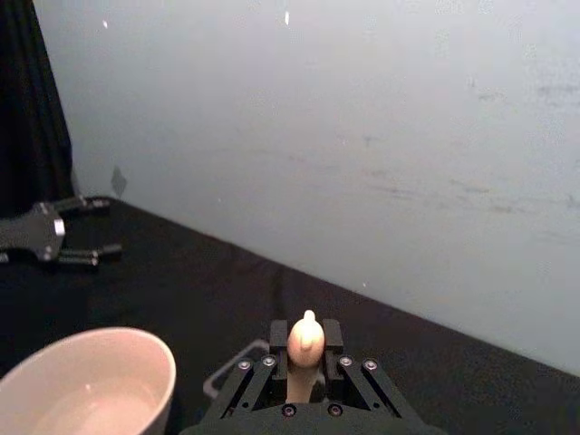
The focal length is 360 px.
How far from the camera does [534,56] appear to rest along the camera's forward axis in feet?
1.060

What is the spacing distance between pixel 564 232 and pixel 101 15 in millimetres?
814

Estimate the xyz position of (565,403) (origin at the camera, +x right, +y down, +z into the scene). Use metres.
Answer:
(0.269, 0.180, 0.344)

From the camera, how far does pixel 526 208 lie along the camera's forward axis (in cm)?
36.3

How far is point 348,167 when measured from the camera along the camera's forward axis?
1.538ft

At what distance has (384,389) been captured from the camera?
12.1cm

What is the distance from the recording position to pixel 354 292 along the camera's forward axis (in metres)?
0.521

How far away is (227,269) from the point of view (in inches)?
22.01

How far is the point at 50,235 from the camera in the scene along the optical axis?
0.365 m

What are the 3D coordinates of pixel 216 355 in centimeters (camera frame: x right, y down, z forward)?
(-7.9, 15.2, 39.3)

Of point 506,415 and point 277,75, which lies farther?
point 277,75

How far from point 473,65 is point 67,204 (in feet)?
1.519

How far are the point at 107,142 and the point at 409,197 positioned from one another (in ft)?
2.231

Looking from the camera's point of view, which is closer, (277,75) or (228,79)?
(277,75)

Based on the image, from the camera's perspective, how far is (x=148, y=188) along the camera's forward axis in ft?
2.493

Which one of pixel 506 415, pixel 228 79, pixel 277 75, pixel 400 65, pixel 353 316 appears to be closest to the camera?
pixel 506 415

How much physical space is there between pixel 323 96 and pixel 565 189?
0.283 m

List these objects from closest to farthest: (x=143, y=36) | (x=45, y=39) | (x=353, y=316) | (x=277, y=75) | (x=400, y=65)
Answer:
(x=400, y=65)
(x=353, y=316)
(x=277, y=75)
(x=143, y=36)
(x=45, y=39)

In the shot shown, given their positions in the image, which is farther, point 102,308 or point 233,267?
point 233,267

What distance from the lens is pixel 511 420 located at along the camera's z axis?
12.85 inches

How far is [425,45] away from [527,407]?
1.229 feet

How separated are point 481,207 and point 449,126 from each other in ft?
0.310

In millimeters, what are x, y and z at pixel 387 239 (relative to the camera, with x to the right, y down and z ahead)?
(130, 29, 467)
